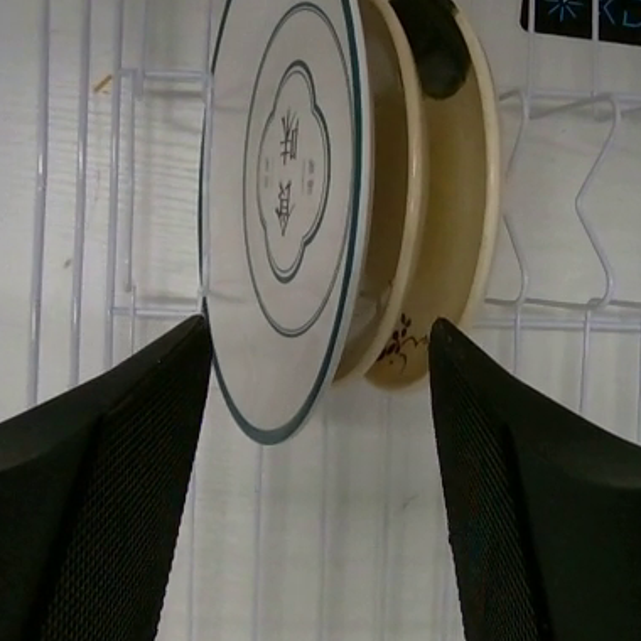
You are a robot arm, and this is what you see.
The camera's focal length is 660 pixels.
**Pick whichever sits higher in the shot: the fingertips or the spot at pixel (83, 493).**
The fingertips

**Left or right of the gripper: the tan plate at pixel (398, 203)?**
right

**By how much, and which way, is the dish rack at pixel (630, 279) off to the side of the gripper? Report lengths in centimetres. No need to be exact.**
right 15

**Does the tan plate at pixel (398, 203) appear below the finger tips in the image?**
No

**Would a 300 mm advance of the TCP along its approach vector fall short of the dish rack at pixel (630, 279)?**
No

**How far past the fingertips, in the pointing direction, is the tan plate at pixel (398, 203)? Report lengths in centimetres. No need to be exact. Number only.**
5

